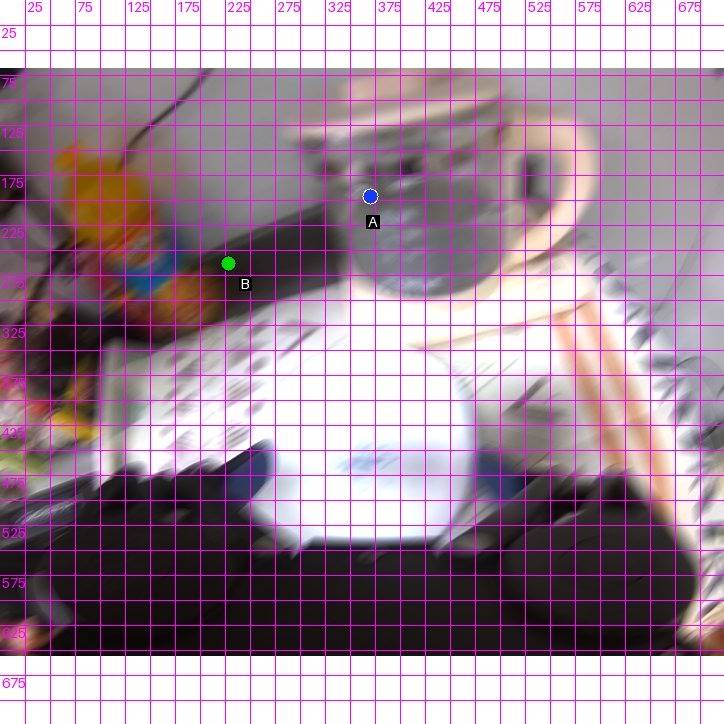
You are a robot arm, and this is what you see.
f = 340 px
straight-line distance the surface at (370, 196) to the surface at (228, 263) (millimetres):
268
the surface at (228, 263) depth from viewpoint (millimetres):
377
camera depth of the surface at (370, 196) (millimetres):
177
